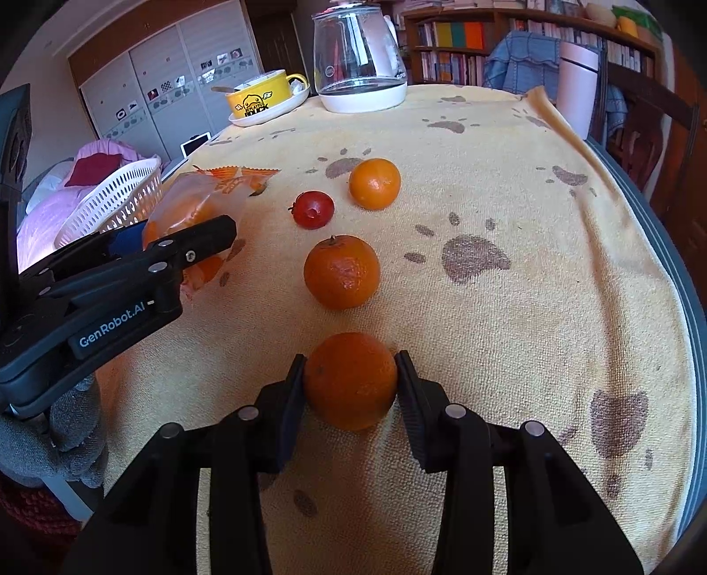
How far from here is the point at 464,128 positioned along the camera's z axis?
0.265 meters

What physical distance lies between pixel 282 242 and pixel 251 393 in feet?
0.367

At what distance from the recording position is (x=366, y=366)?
0.311ft

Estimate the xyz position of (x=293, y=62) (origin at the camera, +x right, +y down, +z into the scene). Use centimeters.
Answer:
(-107.9, -428.6, 365.9)

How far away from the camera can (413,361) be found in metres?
0.124

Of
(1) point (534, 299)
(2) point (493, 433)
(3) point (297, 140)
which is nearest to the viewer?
(2) point (493, 433)

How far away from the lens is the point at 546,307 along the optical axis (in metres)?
0.125

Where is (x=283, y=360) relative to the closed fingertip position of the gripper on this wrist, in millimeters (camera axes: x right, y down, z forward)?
(-36, -1, 6)

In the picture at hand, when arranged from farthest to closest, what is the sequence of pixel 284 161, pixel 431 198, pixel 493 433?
pixel 284 161 → pixel 431 198 → pixel 493 433

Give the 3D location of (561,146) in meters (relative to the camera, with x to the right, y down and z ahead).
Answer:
(0.271, -0.187, 0.233)

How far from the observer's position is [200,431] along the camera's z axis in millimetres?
68

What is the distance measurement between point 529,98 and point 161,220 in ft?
1.851

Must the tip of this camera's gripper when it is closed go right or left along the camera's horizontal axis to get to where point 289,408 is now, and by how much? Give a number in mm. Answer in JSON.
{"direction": "left", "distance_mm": 21}

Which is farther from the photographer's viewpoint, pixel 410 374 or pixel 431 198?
pixel 431 198

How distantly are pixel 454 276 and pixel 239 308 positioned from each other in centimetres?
13.3

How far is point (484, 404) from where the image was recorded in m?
0.104

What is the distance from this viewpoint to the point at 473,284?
14.4cm

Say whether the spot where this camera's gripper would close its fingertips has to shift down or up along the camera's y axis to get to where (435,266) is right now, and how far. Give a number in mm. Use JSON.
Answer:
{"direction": "up", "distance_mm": 52}

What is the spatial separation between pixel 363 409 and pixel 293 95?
586mm

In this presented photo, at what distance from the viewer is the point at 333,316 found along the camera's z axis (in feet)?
0.485

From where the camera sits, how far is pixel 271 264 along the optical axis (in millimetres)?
183

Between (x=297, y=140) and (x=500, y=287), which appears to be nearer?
(x=500, y=287)

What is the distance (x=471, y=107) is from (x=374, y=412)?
42.4 centimetres

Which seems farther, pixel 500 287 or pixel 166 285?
pixel 500 287

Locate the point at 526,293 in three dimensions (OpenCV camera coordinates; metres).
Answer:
(0.101, 0.001, 0.133)

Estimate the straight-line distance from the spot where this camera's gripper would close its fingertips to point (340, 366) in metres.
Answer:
0.037

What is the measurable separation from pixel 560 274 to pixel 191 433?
0.204m
